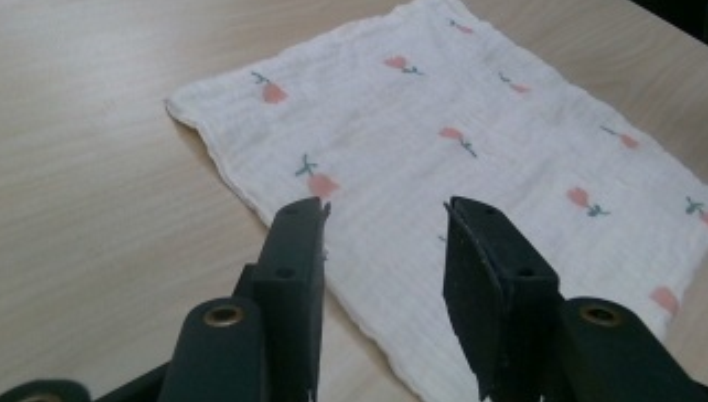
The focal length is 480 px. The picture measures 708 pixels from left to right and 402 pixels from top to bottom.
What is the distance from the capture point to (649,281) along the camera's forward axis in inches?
10.24

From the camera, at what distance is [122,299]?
0.18 meters

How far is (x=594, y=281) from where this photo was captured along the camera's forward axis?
24.9cm

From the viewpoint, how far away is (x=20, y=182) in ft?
0.68

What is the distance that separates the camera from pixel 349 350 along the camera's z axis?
195 millimetres

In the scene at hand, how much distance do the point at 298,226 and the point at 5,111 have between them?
219mm

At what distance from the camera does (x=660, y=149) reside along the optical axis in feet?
1.16

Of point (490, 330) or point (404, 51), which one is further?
point (404, 51)

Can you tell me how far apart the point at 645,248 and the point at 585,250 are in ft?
0.14

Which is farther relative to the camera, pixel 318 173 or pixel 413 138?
pixel 413 138

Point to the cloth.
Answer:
(446, 151)

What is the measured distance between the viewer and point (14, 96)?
23.9 centimetres

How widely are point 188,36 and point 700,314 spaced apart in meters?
0.34

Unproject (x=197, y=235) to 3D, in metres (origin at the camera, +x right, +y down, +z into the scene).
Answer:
(-0.070, 0.015, 0.212)

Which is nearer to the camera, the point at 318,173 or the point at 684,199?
the point at 318,173

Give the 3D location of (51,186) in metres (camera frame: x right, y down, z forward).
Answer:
(-0.136, -0.006, 0.210)

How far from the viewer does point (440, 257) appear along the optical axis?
23.8 cm

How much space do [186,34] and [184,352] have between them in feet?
0.95
